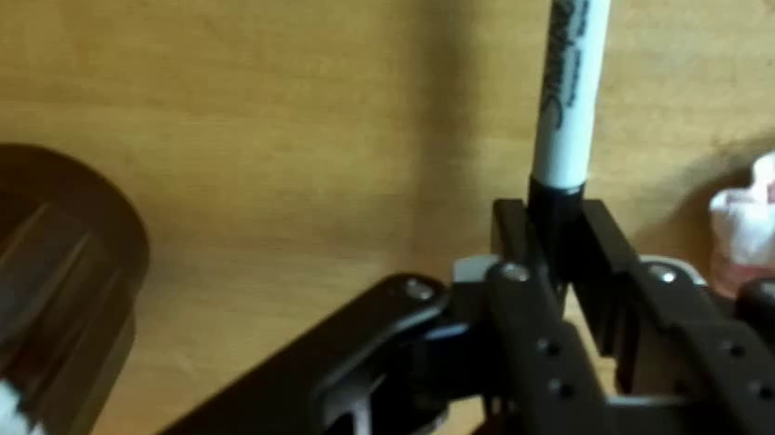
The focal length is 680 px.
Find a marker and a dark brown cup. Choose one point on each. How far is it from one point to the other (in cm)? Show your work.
Marker: pixel (581, 22), depth ≈ 13.8 cm
Dark brown cup: pixel (15, 254), depth ≈ 13.5 cm
Gap in the image plane ≈ 12.2 cm
Depth gap = 13.8 − 13.5 = 0.3 cm
Distance = √(gap in the image plane² + depth gap²) = √(12.2² + 0.3²) = 12.2 cm
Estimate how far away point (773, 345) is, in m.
0.115
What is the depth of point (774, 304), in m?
0.116
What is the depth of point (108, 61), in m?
0.164
